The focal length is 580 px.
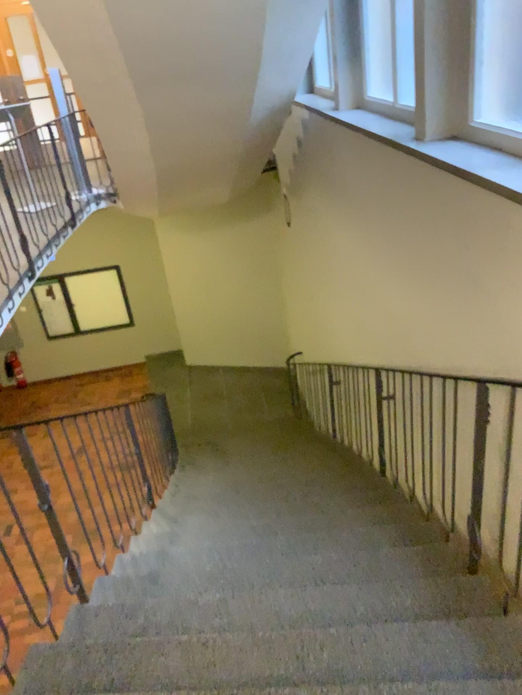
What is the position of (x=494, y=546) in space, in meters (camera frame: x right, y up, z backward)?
(0.97, -0.85, -2.40)

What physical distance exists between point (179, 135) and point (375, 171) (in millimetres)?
1614

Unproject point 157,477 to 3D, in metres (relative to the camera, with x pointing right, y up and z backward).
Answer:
(-0.73, -0.99, -4.19)

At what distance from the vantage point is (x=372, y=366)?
14.0 ft

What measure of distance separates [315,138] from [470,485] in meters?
2.92

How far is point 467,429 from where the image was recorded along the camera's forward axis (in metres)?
2.60

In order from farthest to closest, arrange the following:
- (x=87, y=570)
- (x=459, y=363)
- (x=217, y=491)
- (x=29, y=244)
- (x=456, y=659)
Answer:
(x=29, y=244)
(x=217, y=491)
(x=459, y=363)
(x=87, y=570)
(x=456, y=659)

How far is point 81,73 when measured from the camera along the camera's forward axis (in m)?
3.46

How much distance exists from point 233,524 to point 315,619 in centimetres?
136

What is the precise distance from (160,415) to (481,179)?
342cm

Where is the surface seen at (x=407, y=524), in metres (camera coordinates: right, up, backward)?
(0.78, -0.97, -3.07)

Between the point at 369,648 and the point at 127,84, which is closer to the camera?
the point at 369,648

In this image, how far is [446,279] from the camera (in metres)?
2.68

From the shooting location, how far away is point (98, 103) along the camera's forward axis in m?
3.83

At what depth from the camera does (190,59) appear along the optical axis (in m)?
3.31

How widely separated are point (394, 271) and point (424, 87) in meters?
1.01

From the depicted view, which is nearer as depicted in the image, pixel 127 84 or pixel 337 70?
pixel 127 84

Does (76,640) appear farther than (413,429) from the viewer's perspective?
No

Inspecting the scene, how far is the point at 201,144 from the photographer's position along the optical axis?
4.47 metres

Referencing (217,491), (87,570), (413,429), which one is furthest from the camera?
(217,491)

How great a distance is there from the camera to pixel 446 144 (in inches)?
111

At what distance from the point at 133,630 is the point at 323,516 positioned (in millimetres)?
1535

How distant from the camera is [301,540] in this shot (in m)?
2.92
